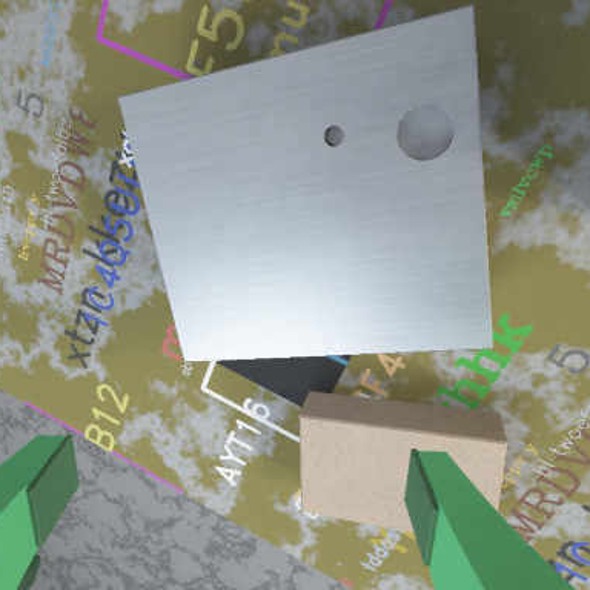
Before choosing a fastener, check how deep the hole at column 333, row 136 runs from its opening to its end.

0.7 centimeters

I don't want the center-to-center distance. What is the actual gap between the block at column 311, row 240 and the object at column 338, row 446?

3.6 centimeters

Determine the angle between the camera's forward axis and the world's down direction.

23 degrees

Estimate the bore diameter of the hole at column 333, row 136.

0.6 centimeters

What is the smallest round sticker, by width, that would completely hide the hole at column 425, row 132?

1.4 centimeters

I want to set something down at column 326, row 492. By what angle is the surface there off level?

0 degrees

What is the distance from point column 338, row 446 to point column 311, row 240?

9.1 centimeters

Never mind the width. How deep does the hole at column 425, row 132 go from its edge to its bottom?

0.6 centimeters

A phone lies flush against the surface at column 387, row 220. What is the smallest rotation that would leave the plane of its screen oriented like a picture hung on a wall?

90 degrees

